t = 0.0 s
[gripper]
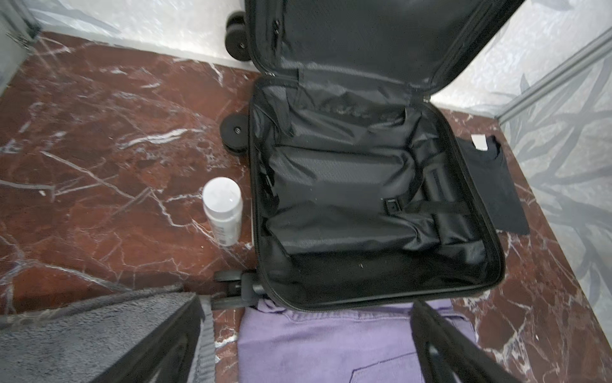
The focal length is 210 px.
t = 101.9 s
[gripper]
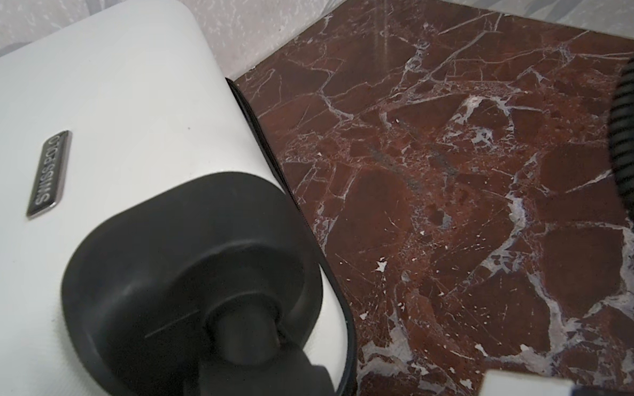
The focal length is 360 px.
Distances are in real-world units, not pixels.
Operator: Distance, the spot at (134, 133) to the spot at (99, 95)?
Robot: It comes to 55mm.
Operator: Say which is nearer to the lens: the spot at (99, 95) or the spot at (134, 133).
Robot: That would be the spot at (134, 133).
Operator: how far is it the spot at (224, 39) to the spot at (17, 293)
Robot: It's about 579mm.
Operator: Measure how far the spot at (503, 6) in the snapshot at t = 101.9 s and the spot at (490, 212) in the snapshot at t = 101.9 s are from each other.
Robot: Straight line: 434mm.
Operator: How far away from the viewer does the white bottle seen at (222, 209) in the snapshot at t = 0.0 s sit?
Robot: Depth: 207mm.
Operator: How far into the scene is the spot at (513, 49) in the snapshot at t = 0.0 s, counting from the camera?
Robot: I'd estimate 527mm.
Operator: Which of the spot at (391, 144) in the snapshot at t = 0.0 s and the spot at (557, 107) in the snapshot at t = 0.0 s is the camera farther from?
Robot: Farther: the spot at (557, 107) in the snapshot at t = 0.0 s
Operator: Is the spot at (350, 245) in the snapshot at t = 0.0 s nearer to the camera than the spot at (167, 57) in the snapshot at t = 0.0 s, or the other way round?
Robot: The spot at (350, 245) in the snapshot at t = 0.0 s, I think.
